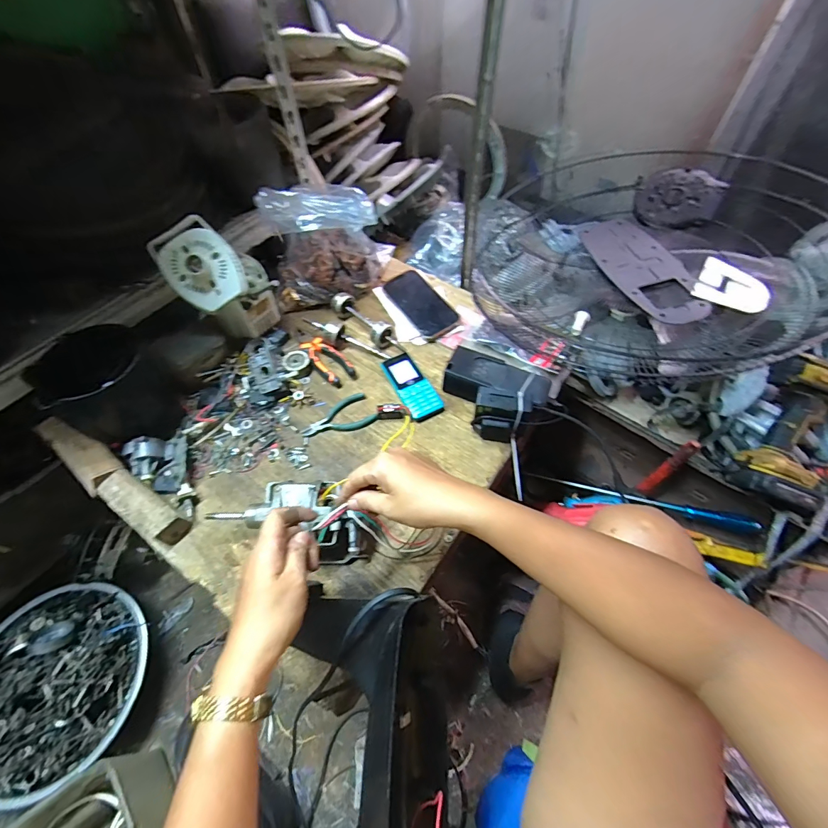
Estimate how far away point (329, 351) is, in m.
0.67
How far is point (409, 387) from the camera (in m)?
0.64
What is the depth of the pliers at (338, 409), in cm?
61.7
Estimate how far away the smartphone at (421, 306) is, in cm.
73.6
